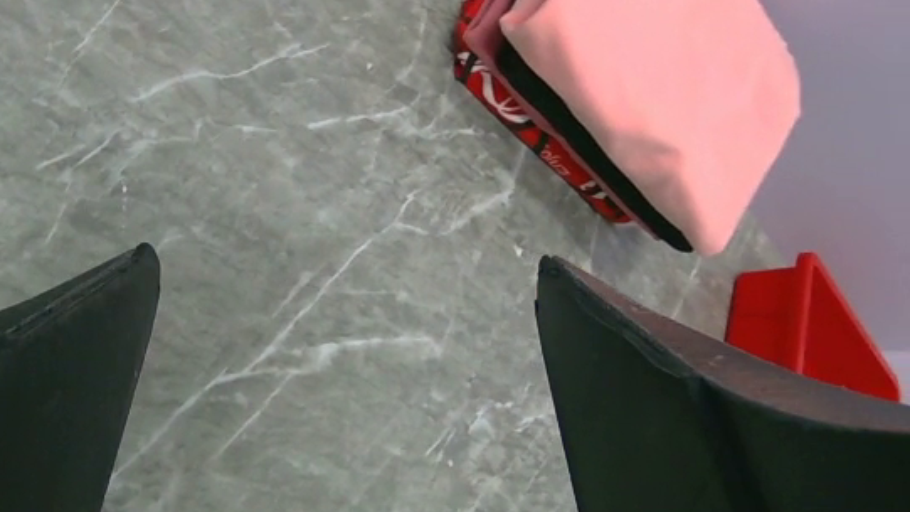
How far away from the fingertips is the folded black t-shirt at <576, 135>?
35.1 cm in a straight line.
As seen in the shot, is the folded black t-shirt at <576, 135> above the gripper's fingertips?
Yes.
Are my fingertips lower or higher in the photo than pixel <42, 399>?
In the photo, the fingertips appear higher than pixel <42, 399>.
